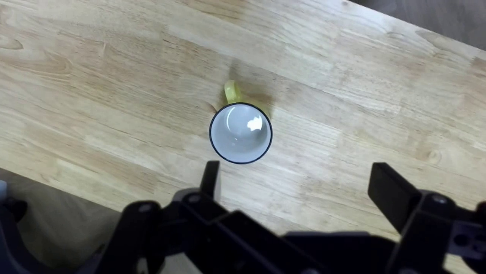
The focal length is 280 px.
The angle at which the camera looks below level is 72°.
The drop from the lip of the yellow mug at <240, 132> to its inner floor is 77 millimetres.
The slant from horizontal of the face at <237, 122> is 2°.
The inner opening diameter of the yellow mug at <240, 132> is 87 millimetres.
